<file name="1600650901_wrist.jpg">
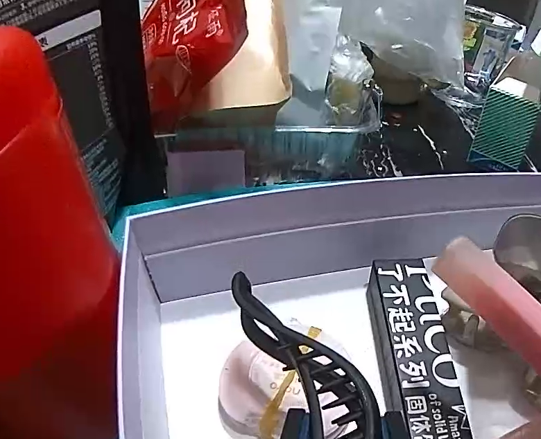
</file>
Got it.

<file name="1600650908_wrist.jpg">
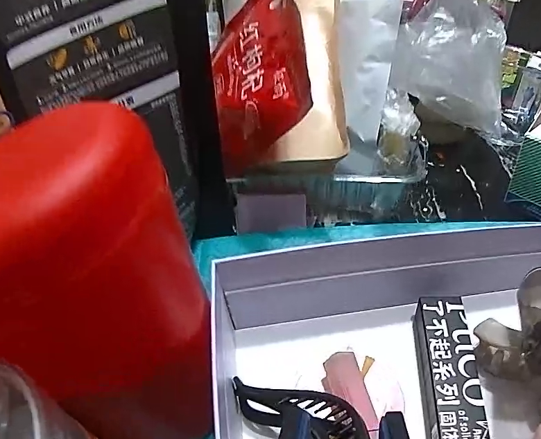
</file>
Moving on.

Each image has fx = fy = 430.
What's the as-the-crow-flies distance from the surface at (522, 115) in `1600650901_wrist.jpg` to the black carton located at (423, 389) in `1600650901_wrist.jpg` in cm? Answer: Roughly 22.7cm in a straight line.
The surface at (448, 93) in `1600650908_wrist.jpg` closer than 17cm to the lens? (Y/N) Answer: N
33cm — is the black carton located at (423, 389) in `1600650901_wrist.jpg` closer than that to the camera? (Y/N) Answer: Y
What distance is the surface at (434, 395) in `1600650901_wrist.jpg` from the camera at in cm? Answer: 14.1cm or so.
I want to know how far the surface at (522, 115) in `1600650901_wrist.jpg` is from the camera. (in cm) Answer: It's about 26.6cm away.
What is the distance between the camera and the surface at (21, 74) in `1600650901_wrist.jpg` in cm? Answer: Roughly 9.6cm from the viewpoint.
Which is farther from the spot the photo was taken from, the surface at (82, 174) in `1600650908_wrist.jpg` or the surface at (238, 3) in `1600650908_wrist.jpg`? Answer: It's the surface at (238, 3) in `1600650908_wrist.jpg`.
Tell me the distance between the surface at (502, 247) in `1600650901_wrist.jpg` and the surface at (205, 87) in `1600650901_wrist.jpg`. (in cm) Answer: Somewhere around 17.4cm.
